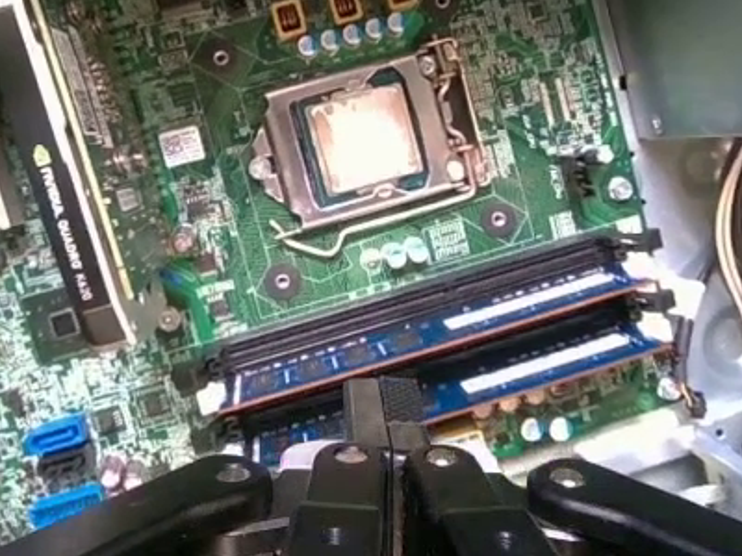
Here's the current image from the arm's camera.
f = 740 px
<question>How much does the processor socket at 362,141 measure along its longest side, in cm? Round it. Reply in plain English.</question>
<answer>Along its longest axis, the processor socket at 362,141 measures 8cm.</answer>
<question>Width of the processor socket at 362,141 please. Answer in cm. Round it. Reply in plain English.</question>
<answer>From the image, the width of the processor socket at 362,141 is estimated at 5cm.</answer>
